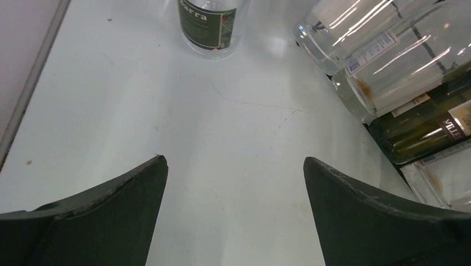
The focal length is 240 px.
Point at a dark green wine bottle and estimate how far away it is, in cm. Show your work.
Pixel: (412, 134)
Endpoints: (421, 103), (448, 147)
Apparent size = sqrt((448 - 421)^2 + (147 - 103)^2) = 52 px
Actual size: about 6.5 cm
Distance = focal length * actual size / apparent size = 240 * 6.5 / 52 = 30.0 cm
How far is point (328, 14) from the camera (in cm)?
31.4
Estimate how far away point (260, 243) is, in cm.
32.4
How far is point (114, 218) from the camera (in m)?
0.087
